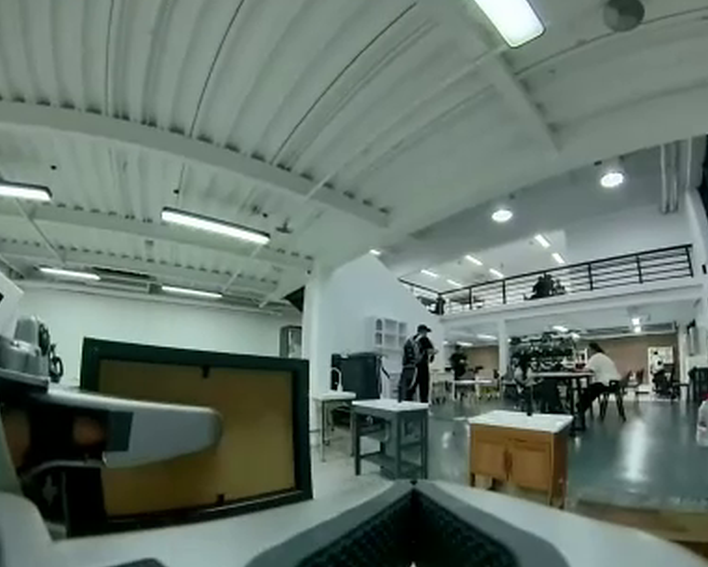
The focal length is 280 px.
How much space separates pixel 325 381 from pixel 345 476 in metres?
1.69

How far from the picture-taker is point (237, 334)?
5.71 meters

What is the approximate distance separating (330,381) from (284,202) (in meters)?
2.52

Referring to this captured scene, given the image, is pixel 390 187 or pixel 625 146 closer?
pixel 625 146

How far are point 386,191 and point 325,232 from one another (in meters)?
1.20

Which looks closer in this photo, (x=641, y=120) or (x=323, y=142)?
(x=641, y=120)

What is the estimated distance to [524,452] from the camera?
1242mm

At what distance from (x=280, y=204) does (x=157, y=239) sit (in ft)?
6.25

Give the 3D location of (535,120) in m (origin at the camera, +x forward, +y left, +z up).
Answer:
(1.587, -1.150, 1.169)

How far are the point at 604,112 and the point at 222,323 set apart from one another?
6.42 m

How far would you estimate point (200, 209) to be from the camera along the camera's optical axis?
336.7 cm

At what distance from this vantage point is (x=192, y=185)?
2.92m

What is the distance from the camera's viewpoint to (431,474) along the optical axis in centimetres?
203.8

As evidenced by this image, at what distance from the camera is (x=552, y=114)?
1655mm

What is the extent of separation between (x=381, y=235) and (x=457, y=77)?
208.2cm

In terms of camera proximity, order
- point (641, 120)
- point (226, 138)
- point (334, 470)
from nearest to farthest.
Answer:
point (641, 120), point (226, 138), point (334, 470)

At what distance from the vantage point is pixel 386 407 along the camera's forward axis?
94.07 inches

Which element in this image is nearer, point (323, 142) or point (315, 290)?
point (323, 142)

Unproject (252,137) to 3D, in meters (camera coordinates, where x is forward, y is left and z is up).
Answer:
(2.285, 0.852, 1.206)

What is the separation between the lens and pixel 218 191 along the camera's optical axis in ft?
9.94

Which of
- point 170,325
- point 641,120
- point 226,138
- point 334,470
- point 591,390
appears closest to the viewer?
point 641,120

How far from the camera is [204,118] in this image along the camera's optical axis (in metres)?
2.07

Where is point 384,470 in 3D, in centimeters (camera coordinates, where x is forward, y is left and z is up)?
(252.3, -25.7, -193.9)
